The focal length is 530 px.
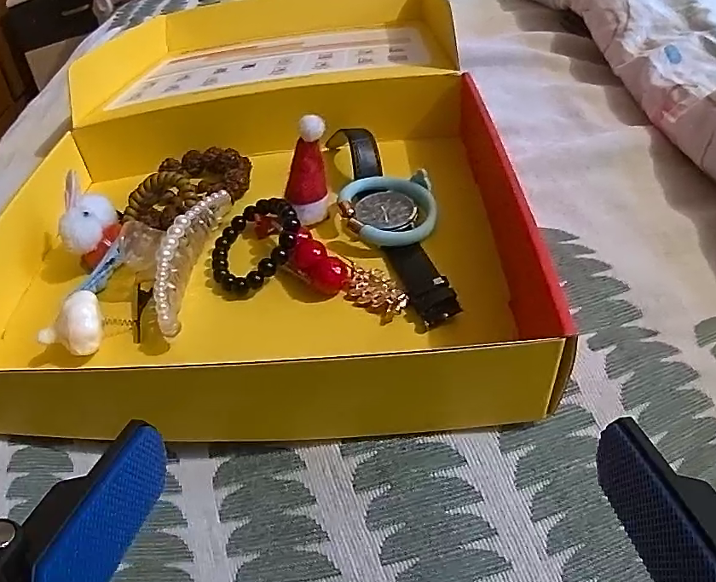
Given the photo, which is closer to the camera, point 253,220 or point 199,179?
point 253,220

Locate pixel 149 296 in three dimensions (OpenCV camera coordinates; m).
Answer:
(-0.121, 0.003, 0.292)

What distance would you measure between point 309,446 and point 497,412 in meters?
0.083

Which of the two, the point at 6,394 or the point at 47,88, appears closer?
the point at 6,394

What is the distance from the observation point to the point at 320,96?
14.67 inches

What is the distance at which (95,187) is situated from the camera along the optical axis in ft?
1.352

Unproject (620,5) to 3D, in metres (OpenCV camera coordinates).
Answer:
(0.251, -0.276, 0.411)

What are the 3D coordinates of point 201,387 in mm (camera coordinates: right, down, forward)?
(-61, 38, 198)

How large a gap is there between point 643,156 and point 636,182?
0.034m

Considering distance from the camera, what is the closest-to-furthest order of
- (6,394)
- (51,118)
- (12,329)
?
(6,394) → (12,329) → (51,118)

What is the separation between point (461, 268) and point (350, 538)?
0.153 metres

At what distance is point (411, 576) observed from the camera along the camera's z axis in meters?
0.187

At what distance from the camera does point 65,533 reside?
0.238 ft

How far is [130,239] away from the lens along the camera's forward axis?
0.290 m

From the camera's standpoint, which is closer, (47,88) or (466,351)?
(466,351)

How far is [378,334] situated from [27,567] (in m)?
0.203

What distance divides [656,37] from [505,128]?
0.186 metres

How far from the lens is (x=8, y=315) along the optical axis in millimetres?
303

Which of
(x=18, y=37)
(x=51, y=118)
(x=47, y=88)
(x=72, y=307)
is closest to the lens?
(x=72, y=307)

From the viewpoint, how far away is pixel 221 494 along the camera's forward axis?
0.731ft

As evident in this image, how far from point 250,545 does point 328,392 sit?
80 millimetres

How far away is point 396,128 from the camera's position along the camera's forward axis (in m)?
0.388

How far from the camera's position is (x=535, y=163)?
1.171 feet
